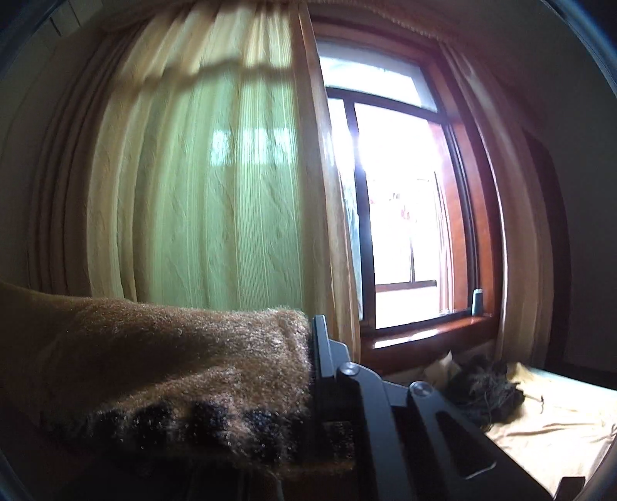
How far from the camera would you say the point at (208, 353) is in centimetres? Approx. 8.0cm
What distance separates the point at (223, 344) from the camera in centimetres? Approx. 8.4cm
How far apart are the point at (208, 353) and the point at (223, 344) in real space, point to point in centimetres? Approx. 0.7cm
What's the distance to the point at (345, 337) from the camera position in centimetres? Approx. 53.4cm
